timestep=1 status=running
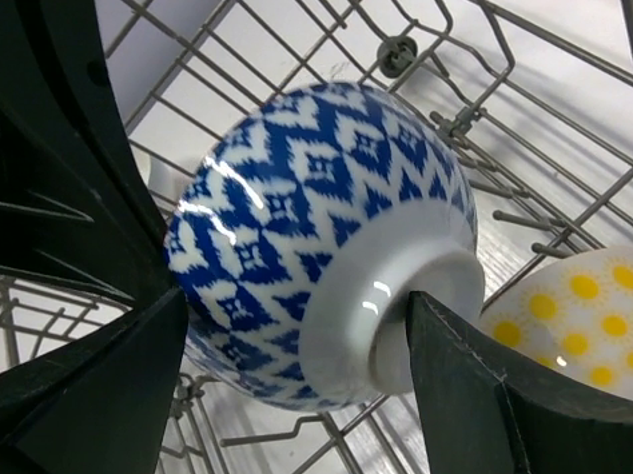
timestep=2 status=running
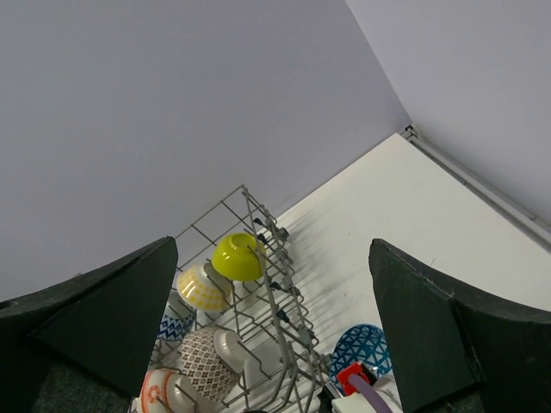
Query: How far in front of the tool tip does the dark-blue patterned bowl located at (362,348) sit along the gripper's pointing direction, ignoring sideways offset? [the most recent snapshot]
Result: About 5.1 cm
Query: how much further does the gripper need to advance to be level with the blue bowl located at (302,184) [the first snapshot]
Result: About 1.4 cm
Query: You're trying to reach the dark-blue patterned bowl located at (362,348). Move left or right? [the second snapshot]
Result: Right
